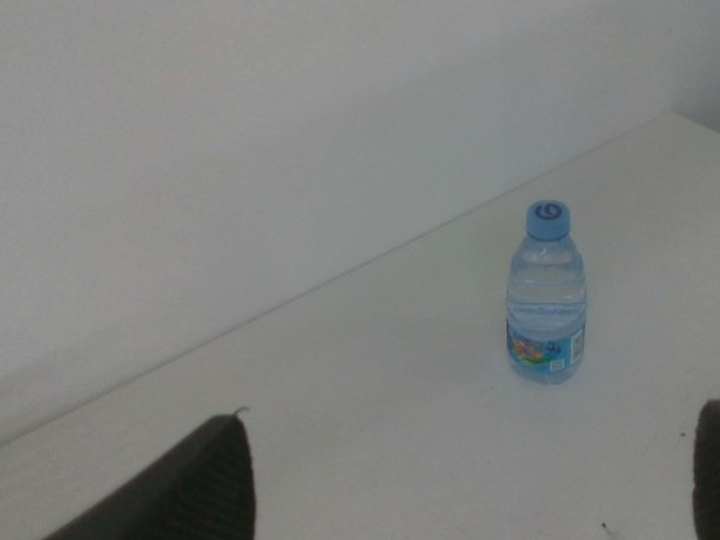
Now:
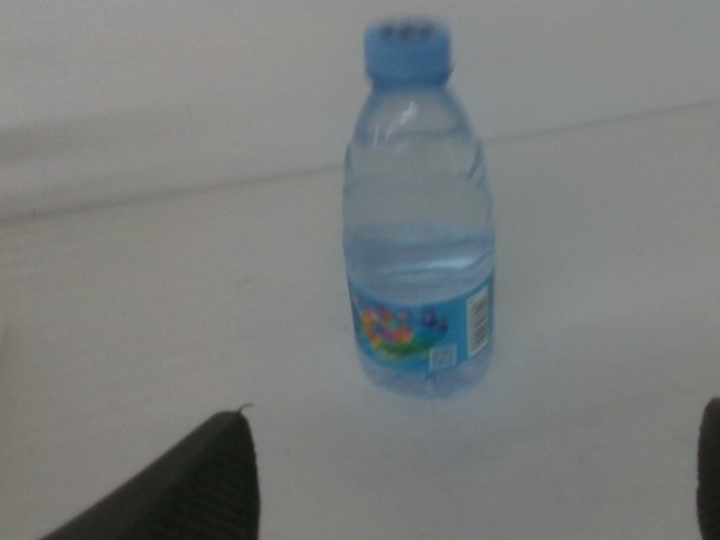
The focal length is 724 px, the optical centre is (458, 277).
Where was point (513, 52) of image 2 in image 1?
[312, 235]
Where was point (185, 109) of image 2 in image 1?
[70, 356]
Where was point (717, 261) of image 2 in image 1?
[481, 380]
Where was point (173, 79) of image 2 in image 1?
[56, 341]
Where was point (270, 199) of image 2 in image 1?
[155, 401]
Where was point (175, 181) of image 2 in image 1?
[74, 404]
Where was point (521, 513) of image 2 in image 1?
out of view
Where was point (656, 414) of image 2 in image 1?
[452, 519]
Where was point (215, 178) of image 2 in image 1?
[105, 391]
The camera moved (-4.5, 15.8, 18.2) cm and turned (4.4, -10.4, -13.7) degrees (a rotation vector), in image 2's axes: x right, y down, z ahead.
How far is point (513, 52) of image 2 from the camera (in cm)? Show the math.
In image 1: (312, 235)
Lens distortion: small
With the camera's turn undone = (312, 235) rotated by (-4.4, 10.4, 13.7) degrees = (452, 273)
Disparity in y = 273 - 52 = 221 px
Pixels from centre = 273 - 277 = -4 px
Depth = (focal length × move down - pixels from centre × move ahead) / disparity = (724 × 15.8 - (-4) × 18.2) / 221 = (11439.2 - (-72.8)) / 221 = 11512 / 221 = 52.1 cm
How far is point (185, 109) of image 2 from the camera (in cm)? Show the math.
In image 1: (70, 356)
Lens distortion: small
With the camera's turn undone = (70, 356) rotated by (-4.4, 10.4, 13.7) degrees = (210, 331)
Disparity in y = 331 - 109 = 222 px
Pixels from centre = 331 - 277 = 54 px
Depth = (focal length × move down - pixels from centre × move ahead) / disparity = (724 × 15.8 - 54 × 18.2) / 222 = (11439.2 - 982.8) / 222 = 10456.4 / 222 = 47.1 cm
